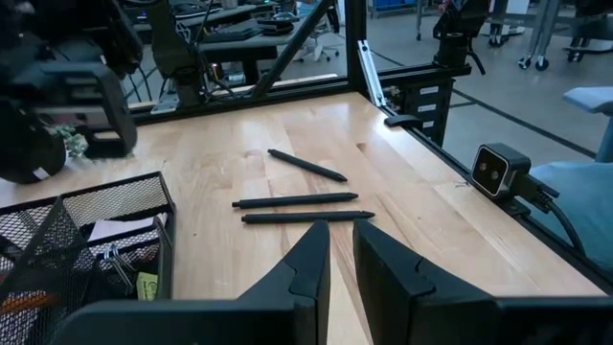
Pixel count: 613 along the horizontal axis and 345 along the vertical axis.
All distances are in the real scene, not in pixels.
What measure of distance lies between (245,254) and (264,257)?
20 mm

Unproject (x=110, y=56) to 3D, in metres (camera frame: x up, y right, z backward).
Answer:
(0.114, -0.188, -0.291)

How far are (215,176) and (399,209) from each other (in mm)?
244

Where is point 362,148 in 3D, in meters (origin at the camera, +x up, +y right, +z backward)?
(0.040, 0.078, -0.450)

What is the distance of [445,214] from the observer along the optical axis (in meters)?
0.313

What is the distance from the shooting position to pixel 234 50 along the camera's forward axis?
3.300 ft

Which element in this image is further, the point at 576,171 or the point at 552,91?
the point at 552,91

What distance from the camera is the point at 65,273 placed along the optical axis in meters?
0.211

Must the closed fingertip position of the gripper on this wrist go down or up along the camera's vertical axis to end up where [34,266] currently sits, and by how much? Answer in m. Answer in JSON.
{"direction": "down", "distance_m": 0.035}

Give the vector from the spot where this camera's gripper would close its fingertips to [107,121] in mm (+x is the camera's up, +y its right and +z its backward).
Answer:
(51, -129, -72)

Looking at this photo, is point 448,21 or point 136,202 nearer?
point 136,202

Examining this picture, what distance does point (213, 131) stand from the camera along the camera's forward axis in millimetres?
556

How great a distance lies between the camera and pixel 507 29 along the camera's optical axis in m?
3.928

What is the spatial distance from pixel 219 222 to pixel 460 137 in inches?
83.03

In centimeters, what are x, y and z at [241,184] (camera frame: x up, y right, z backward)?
(-1.1, -8.6, -39.9)

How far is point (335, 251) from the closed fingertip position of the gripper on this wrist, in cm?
18.3

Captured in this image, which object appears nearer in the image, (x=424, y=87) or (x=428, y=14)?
(x=424, y=87)

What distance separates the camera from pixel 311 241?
85 millimetres

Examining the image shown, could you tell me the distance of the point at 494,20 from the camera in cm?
370.3

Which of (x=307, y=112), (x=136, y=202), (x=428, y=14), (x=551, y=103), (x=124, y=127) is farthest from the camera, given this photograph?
(x=428, y=14)

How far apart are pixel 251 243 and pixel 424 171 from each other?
22.8 cm

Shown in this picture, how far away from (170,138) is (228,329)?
22.47 inches

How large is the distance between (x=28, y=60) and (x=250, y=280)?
210 mm

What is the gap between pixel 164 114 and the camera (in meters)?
0.618

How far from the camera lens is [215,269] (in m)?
0.279

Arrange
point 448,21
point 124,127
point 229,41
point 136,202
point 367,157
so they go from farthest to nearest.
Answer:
point 229,41 > point 448,21 > point 367,157 > point 136,202 > point 124,127

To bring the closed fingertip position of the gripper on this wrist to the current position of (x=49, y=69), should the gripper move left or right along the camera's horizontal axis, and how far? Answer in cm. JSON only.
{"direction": "left", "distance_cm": 15.2}
